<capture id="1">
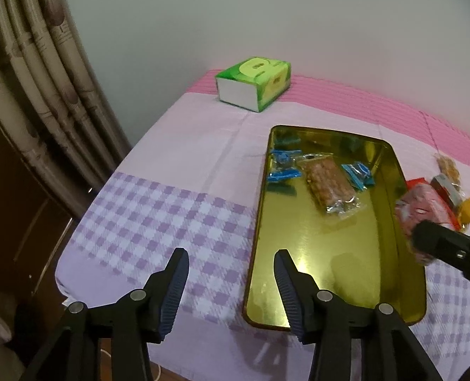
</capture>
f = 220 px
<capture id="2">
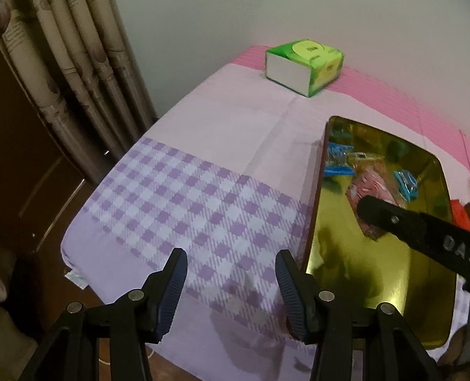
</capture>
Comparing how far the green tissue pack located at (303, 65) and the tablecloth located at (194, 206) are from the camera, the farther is the green tissue pack.
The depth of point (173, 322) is 16.7 cm.
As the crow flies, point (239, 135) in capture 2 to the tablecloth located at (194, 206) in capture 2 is 11.4 cm.
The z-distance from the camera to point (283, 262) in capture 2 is 10.4 cm.
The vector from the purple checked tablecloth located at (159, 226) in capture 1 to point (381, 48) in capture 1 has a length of 55.3 cm.
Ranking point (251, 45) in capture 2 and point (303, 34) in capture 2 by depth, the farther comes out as point (251, 45) in capture 2.
